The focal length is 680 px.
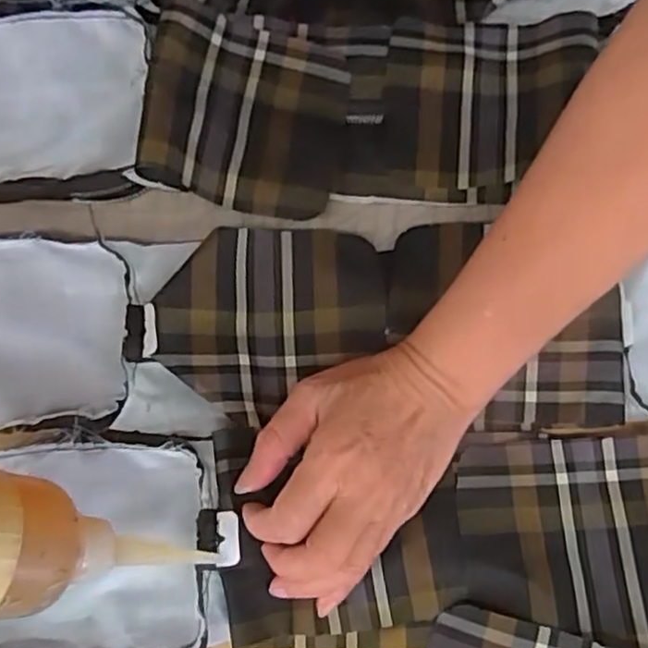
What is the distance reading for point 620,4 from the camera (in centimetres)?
45.3

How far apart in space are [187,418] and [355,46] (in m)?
0.25

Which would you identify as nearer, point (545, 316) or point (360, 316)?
point (545, 316)

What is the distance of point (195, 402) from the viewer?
37.8 centimetres

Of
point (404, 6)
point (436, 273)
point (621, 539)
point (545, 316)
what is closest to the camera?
point (545, 316)

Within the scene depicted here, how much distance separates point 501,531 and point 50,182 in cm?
32.6

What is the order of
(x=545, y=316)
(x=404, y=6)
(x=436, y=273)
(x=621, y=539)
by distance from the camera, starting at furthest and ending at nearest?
(x=404, y=6), (x=436, y=273), (x=621, y=539), (x=545, y=316)

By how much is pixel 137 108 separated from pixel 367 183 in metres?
0.14

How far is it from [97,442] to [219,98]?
21.9cm

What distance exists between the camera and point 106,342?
380 mm

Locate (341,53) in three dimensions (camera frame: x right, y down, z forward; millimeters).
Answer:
(11, -163, 446)

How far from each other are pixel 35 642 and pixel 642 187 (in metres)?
0.35

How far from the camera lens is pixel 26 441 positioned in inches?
14.34

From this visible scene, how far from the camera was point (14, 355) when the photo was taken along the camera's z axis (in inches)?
15.14

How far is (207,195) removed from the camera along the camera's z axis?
0.41m

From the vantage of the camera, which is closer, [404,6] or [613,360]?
[613,360]

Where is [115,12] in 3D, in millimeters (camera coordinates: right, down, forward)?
(-128, -187, 446)

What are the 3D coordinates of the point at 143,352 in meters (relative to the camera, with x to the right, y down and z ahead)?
(-0.100, 0.018, 0.377)

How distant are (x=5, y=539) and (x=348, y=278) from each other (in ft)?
0.76

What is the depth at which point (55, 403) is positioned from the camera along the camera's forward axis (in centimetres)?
37.0

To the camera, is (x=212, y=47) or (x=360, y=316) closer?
(x=360, y=316)

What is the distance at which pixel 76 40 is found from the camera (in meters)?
0.45

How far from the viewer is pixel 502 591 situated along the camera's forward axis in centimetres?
34.1
